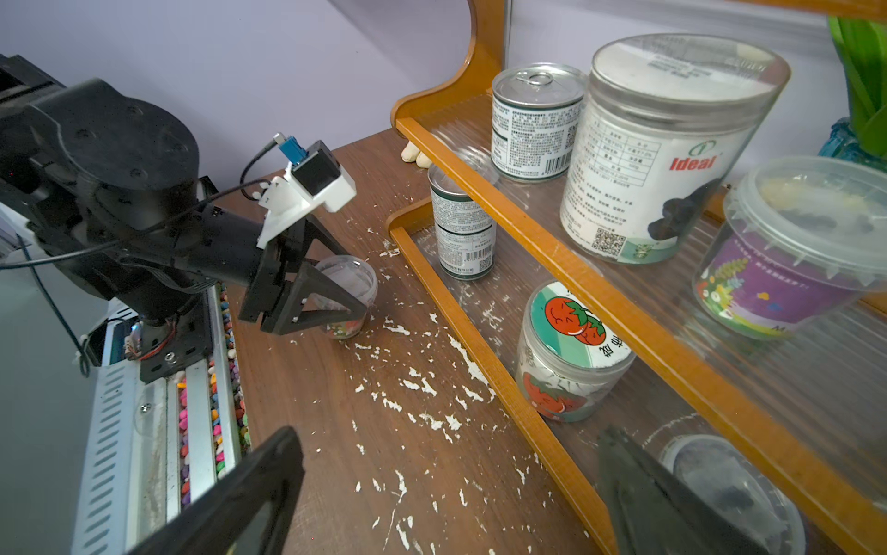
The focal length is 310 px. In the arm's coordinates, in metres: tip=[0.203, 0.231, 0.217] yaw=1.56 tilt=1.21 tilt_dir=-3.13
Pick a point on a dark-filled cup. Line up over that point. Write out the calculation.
Dark-filled cup: at (719, 486)
Spot straight below the gripper: (463, 528)
Gap right in the image: about 0.158 m
Gap up in the image: about 0.012 m
Image right, in the arm's axes = (cos(yaw), sin(yaw)) = (cos(1.56), sin(1.56)) = (0.011, 1.000)
Image up, in the arm's axes = (-sin(yaw), cos(yaw)) = (-1.000, 0.011)
Move = gap right * image right + gap up * image up = 0.158 * (0.011, 1.000) + 0.012 * (-1.000, 0.011) = (-0.010, 0.158) m
Goal = tip + move = (0.203, 0.231) + (-0.010, 0.158) = (0.193, 0.389) m
Distance to move = sqrt((-0.010)^2 + 0.158^2) = 0.158 m
Lined up already (within 0.02 m)? 0.158 >= 0.02, so no
